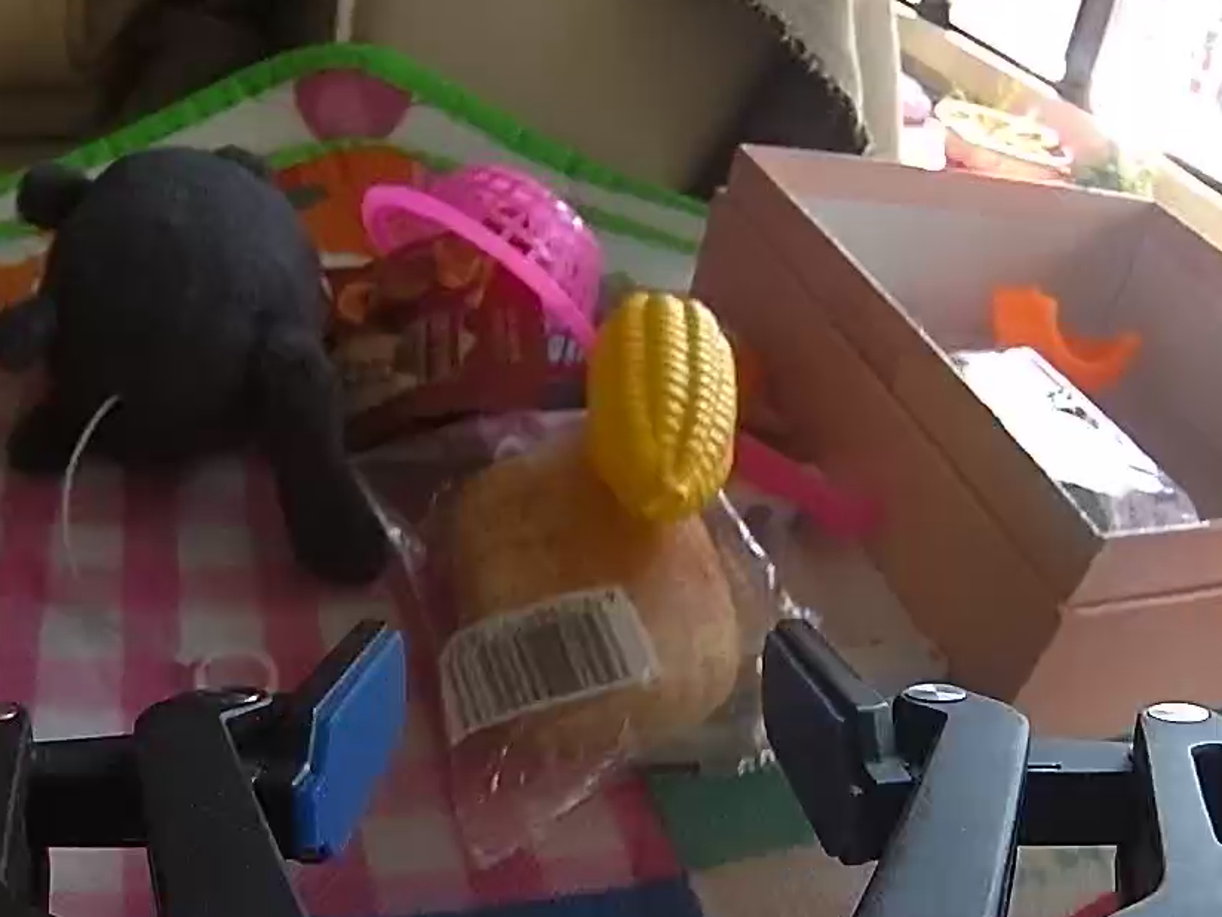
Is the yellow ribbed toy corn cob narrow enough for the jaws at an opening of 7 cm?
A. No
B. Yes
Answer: B
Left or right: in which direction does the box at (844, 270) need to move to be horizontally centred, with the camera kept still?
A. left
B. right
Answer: A
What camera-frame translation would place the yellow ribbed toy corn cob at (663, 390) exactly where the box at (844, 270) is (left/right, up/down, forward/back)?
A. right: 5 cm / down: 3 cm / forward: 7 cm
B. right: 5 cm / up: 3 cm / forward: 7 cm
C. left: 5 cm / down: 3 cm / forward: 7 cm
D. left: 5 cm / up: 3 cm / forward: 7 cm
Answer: B
